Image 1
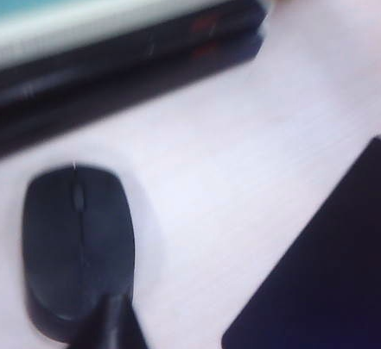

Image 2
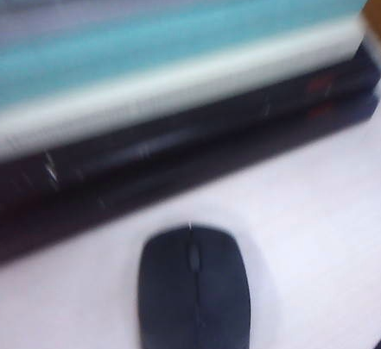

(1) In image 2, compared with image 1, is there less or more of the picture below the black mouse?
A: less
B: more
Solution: A
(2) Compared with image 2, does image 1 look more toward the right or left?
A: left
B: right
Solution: B
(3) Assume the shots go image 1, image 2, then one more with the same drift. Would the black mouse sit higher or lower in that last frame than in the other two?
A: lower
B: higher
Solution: A
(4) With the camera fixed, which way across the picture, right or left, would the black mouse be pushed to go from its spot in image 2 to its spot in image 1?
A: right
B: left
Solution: B
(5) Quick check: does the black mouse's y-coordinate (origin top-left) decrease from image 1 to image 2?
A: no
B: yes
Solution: A
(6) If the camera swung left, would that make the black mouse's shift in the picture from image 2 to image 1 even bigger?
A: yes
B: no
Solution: B
